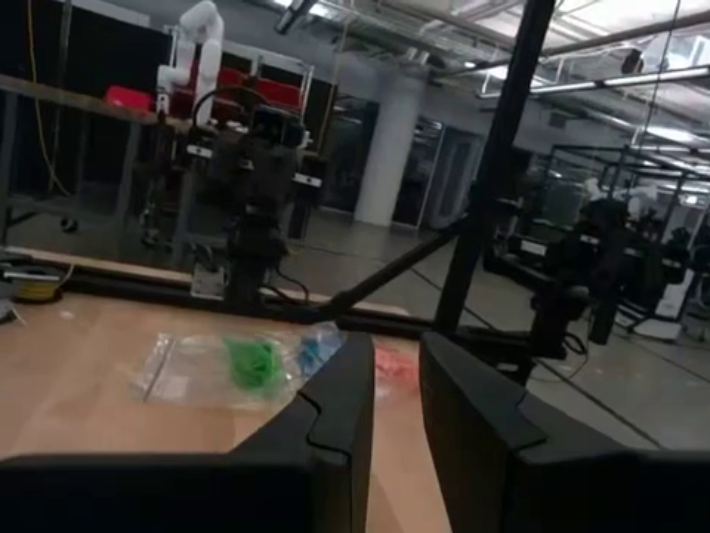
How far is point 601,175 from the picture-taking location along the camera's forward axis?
14.740 feet

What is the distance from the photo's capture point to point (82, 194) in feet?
11.177

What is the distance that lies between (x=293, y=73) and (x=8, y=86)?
2723 mm

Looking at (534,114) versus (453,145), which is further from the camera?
(453,145)

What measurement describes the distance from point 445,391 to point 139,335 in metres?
0.606

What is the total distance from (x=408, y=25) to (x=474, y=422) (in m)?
5.550

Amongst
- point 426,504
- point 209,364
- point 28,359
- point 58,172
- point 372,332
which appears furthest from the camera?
point 58,172

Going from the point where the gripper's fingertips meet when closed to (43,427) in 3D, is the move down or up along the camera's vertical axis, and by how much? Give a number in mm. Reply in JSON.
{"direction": "down", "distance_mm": 116}

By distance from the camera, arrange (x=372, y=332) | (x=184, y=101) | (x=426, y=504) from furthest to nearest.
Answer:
(x=184, y=101) → (x=372, y=332) → (x=426, y=504)

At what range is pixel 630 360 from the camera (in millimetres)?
3723

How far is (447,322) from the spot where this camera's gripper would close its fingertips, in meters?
0.772

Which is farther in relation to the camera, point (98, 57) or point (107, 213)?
point (98, 57)

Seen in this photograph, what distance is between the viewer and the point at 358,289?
31.74 inches

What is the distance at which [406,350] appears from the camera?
785mm

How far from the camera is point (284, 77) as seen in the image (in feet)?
15.140

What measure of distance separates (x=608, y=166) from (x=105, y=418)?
4.941 m

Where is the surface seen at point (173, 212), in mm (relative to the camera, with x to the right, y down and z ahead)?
(-1267, -377, 3343)

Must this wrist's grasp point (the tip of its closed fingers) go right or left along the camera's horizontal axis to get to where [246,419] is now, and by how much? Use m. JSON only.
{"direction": "left", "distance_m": 0.121}

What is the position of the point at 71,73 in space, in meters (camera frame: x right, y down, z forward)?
(-2.363, -1.609, 3.967)

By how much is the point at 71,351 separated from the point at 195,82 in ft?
8.158

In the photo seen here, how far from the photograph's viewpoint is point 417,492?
43.5 cm

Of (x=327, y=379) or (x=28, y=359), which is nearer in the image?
(x=327, y=379)

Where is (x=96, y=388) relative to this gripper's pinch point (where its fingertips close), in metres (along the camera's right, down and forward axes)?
(-0.266, 0.101, 0.362)

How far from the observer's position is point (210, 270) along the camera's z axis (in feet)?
2.824

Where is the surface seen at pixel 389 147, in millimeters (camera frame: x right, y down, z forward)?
(408, -1404, 5665)

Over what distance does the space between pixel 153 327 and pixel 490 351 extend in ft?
1.933

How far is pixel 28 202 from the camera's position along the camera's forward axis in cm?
302.9
